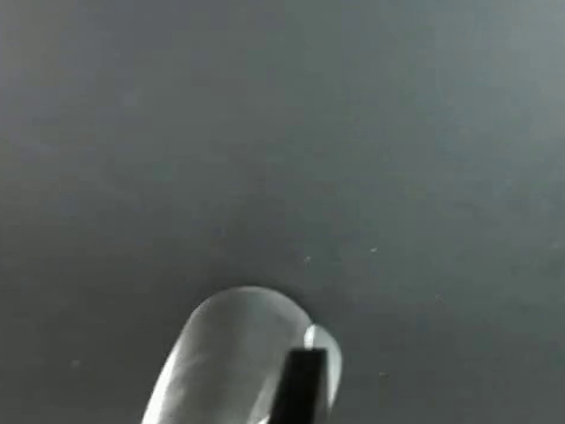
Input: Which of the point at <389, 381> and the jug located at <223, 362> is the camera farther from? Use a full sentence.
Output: Of the point at <389, 381> and the jug located at <223, 362>, the more remote from the camera is the point at <389, 381>.
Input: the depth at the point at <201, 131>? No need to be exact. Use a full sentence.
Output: The point at <201, 131> appears at a camera distance of 59 centimetres.
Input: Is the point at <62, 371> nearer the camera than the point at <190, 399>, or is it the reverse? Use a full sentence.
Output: In the depth comparison of the point at <62, 371> and the point at <190, 399>, the closer one is the point at <190, 399>.
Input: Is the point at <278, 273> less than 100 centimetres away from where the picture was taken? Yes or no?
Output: yes
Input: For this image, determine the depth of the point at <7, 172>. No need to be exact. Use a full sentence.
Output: Seen from the camera, the point at <7, 172> lies at a depth of 61 centimetres.
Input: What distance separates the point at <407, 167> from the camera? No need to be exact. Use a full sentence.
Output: Looking through the camera, the point at <407, 167> is about 58 centimetres away.
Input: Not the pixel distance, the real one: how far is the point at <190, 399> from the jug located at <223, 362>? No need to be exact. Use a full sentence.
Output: In the real scene, the point at <190, 399> and the jug located at <223, 362> are separated by 4 centimetres, point to point.
